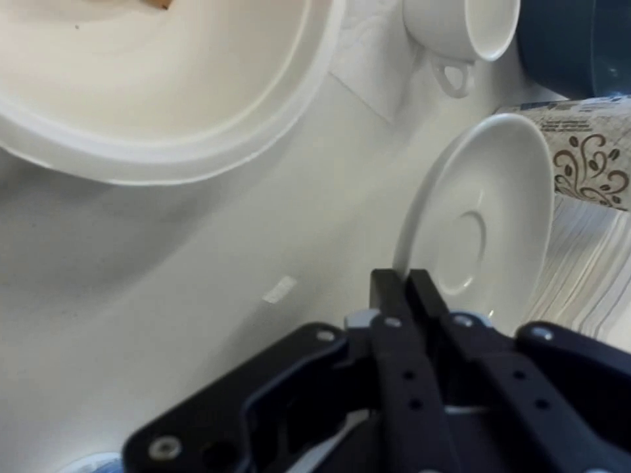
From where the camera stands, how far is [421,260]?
185 millimetres

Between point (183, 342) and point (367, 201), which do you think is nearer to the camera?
point (183, 342)

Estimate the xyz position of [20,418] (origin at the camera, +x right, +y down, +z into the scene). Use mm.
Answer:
(-110, 68, 179)

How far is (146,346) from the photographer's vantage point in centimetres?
21.0

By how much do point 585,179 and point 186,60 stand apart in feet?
0.911

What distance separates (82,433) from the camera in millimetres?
198

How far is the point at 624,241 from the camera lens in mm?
354

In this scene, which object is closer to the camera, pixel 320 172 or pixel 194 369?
pixel 194 369

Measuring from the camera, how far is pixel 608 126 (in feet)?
1.033

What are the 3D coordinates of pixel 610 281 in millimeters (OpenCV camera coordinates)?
(204, 31, 334)

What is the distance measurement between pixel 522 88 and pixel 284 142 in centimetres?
26.8

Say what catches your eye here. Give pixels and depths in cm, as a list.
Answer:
- saucer (484, 216): 20.6 cm

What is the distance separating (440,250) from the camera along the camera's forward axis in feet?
0.633

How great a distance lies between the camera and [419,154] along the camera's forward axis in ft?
1.064

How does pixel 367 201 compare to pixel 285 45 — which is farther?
pixel 367 201

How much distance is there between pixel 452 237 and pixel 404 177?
12.6 centimetres

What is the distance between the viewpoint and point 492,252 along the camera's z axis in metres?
0.215

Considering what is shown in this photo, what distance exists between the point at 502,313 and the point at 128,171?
0.171 metres
